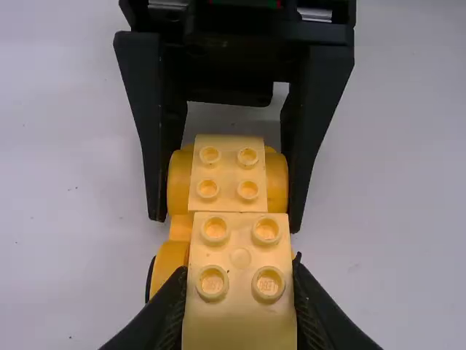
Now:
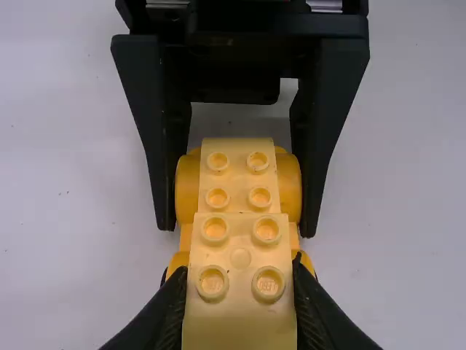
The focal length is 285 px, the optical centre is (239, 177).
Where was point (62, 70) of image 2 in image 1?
[65, 70]
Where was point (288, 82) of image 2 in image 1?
[280, 86]
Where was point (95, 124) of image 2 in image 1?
[95, 122]
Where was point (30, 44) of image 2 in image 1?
[34, 45]
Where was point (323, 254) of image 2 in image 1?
[308, 248]
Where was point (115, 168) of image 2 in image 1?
[112, 164]
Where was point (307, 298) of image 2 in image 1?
on the gripper
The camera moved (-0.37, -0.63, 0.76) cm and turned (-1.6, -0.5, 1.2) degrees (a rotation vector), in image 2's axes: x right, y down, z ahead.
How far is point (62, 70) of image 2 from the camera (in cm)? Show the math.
Same point in image 1: (65, 70)
Lens distortion: small
Corrected for the turn = (65, 70) rotated by (1.6, 0.5, -1.2) degrees = (64, 65)
Shift in y = 65 - 70 = -5 px, too small to triangulate
Depth: about 20.3 cm
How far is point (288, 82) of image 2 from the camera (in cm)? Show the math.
Same point in image 1: (280, 86)
Lens distortion: small
Corrected for the turn = (280, 86) rotated by (1.6, 0.5, -1.2) degrees = (281, 76)
Shift in x = 281 - 288 = -7 px, too small to triangulate
Depth: about 19.9 cm
